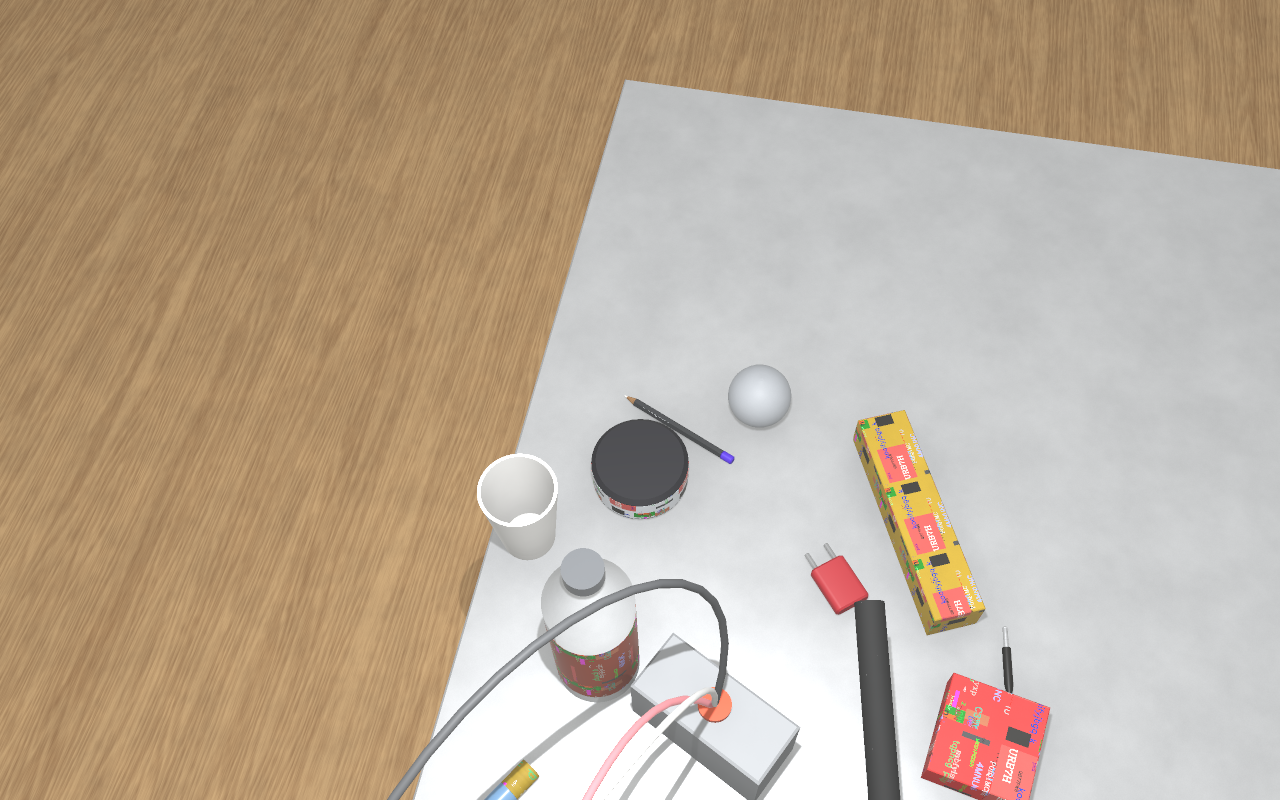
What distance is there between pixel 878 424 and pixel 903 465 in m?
0.044

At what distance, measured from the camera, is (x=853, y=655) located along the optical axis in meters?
0.975

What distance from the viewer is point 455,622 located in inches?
69.73

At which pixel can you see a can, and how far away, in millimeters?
(640,468), 1027 millimeters

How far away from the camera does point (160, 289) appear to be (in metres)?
2.091

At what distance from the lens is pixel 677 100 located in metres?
1.289

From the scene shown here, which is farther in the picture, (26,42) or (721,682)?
(26,42)

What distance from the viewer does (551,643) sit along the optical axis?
2.903ft

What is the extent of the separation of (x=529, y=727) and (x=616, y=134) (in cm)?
63.3

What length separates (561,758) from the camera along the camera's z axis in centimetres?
93.9

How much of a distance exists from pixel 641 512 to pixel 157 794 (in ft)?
3.372

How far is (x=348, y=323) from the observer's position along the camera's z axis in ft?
6.711

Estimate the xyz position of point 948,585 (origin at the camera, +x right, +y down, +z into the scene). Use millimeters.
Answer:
(251, 151, 965)

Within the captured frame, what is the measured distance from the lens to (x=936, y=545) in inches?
38.69

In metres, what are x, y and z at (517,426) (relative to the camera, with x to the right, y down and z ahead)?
(-0.200, 0.043, 1.936)

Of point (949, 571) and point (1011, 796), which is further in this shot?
point (949, 571)

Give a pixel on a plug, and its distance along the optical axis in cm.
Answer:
[1007, 662], 96.2 cm

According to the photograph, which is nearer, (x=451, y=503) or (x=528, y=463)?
(x=528, y=463)

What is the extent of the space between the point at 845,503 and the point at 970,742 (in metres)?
0.229
